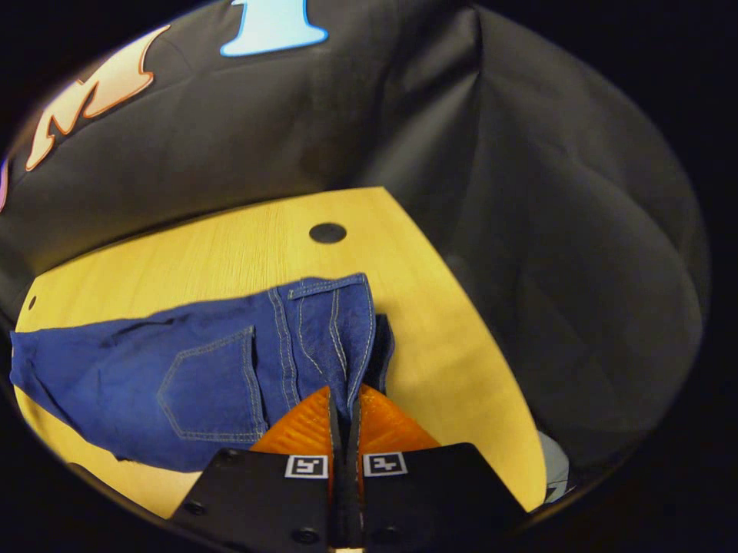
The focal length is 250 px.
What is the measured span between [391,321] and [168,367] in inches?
8.67

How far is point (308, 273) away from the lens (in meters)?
0.268

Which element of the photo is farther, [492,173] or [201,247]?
[492,173]

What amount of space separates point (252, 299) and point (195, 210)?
0.257 metres

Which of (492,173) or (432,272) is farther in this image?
(492,173)

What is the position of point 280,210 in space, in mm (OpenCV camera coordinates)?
(-138, -120, 357)

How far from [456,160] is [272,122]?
1.044 feet

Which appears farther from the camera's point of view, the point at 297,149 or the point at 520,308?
the point at 520,308

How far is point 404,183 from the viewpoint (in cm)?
41.4

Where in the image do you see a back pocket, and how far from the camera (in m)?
[213,384], 0.152 m

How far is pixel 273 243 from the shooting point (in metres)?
0.303

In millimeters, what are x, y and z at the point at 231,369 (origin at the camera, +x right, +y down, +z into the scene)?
(-111, 87, 165)

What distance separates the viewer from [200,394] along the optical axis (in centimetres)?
14.2

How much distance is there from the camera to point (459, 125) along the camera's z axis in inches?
13.24

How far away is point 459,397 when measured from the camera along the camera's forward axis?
176 mm

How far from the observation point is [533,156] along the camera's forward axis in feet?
1.005

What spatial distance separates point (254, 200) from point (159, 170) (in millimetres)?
182

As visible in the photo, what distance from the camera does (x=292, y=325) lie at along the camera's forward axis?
193 millimetres
